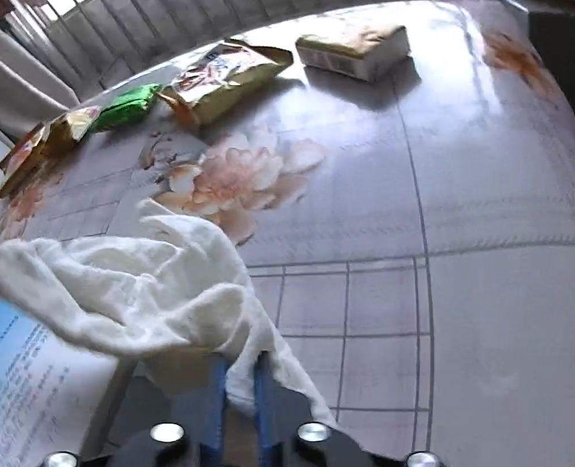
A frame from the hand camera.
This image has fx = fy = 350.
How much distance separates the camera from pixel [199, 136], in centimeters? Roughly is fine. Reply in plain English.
It's 27 centimeters away.
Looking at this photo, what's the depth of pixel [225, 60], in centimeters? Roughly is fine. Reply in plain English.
Estimated at 29 centimeters.
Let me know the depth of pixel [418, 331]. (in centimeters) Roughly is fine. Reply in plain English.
About 13 centimeters from the camera.
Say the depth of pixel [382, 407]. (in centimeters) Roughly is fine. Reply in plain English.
Maybe 12 centimeters.
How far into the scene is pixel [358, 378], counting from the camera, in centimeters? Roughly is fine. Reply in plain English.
I'd estimate 13 centimeters.
